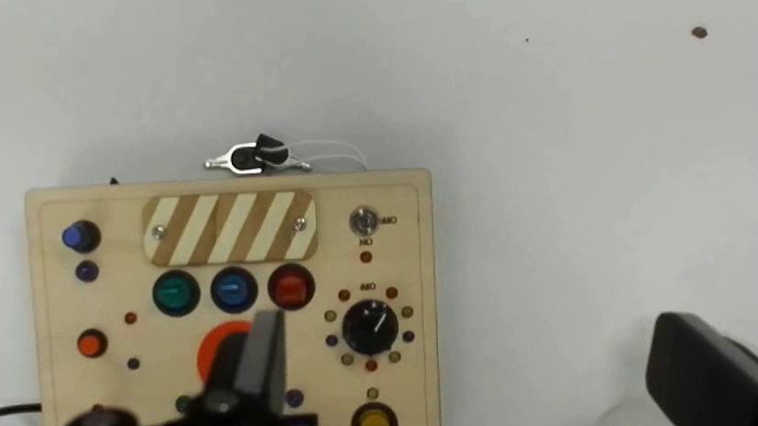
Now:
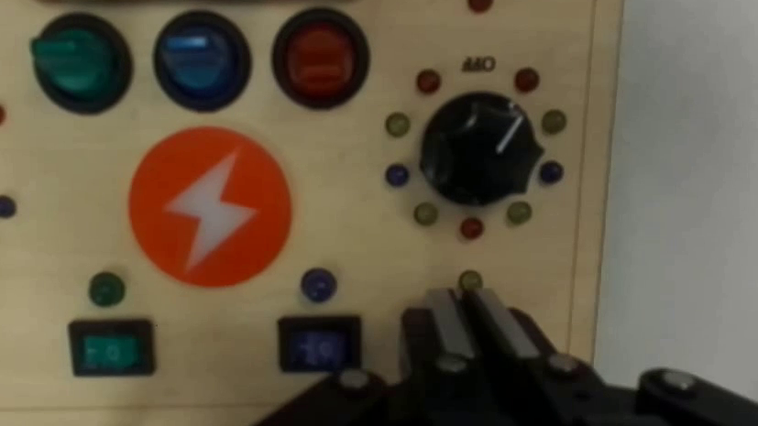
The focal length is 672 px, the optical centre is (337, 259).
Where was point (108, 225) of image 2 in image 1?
[187, 371]
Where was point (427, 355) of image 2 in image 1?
on the gripper
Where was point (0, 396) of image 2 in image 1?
out of view
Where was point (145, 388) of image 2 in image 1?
out of view
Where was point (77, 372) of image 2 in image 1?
out of view
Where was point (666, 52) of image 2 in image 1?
[471, 268]
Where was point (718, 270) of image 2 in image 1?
[515, 381]
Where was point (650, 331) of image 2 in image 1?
[483, 417]
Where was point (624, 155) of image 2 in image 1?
[456, 321]
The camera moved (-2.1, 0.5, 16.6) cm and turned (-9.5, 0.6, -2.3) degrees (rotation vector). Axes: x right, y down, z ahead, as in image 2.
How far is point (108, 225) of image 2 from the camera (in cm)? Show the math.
Match in image 1: (187, 371)
Lens distortion: small
Without the rotation = (187, 371) rotated by (9.5, -0.6, 2.3) degrees = (179, 253)
Parallax in x = 179 - 108 = 71 px
Pixels from centre = 179 - 337 = -158 px
Depth = (focal length * move right - pixels from centre * move ahead) / parallax = (672 * (-2.1) - (-158) * 16.6) / 71 = (-1411.2 - (-2622.8)) / 71 = 1211.6 / 71 = 17.1 cm
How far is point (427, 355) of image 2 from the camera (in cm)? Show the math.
Match in image 1: it moves with the camera, so can't triangulate
Estimated depth ≈ 14.0 cm
